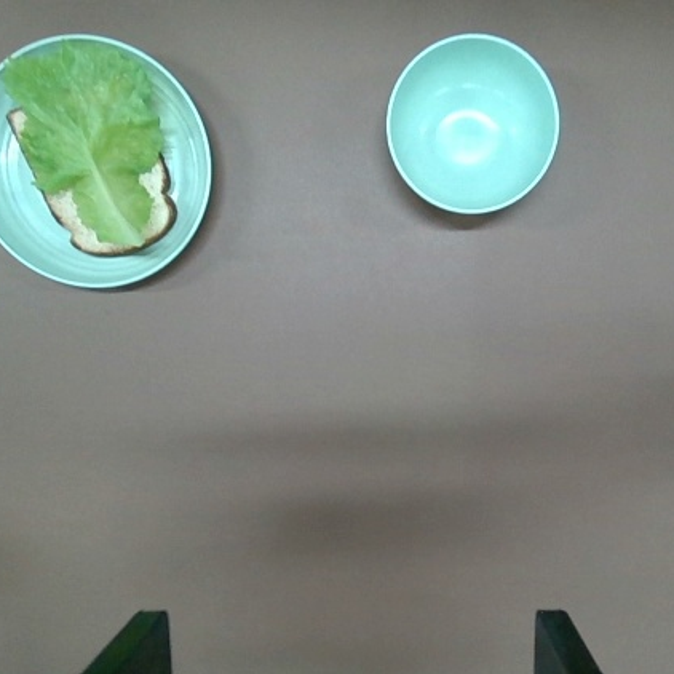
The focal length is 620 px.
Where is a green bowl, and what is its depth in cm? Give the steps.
Position in the image: (471, 104)
Edge pixels: (472, 34), (472, 213)
Span in the image = 213 − 34 = 179 px
True span ≈ 13.4 cm
Depth = focal length × true span ÷ span in the image = 620 × 13.4 ÷ 179 = 46.4 cm
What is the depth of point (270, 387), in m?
0.558
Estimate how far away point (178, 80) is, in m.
0.519
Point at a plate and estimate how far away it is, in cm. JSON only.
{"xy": [16, 216], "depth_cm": 51.9}
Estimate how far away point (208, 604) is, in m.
0.588
